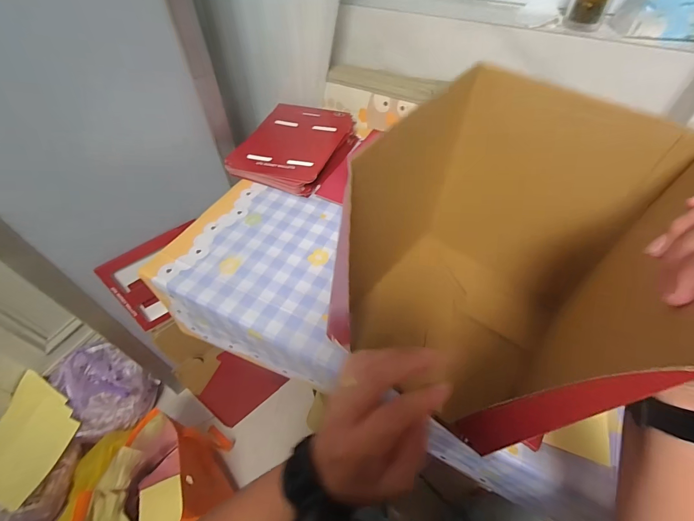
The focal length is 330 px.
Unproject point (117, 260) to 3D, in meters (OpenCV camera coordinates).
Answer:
(-0.504, 0.001, 0.727)

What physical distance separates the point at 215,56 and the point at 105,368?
3.081 ft

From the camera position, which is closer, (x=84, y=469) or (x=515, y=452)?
(x=515, y=452)

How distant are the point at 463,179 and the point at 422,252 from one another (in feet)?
0.359

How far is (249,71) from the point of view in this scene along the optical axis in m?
0.840

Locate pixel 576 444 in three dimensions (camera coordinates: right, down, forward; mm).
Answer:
(268, 215, 387)

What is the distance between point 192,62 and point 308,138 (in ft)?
0.835

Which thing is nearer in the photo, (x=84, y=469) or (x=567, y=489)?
(x=567, y=489)

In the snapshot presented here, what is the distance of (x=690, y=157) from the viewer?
26.8cm

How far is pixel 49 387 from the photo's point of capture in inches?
38.01

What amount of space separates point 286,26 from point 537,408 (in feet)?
2.647

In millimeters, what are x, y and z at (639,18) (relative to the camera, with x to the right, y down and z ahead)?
(500, -412, 566)

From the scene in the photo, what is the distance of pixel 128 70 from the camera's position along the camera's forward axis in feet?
2.449

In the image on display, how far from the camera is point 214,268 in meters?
0.560

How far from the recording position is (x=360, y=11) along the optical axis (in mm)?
773

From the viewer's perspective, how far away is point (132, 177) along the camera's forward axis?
779mm

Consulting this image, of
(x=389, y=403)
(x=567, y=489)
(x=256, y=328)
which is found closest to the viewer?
(x=389, y=403)

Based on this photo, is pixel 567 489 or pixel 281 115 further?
pixel 281 115

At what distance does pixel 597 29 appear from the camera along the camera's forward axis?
2.049ft

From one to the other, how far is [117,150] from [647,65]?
107.1 centimetres

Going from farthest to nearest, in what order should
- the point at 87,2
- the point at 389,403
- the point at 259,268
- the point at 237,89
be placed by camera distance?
the point at 237,89, the point at 87,2, the point at 259,268, the point at 389,403

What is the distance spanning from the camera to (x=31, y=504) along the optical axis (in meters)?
0.835

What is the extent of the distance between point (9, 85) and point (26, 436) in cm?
87.9
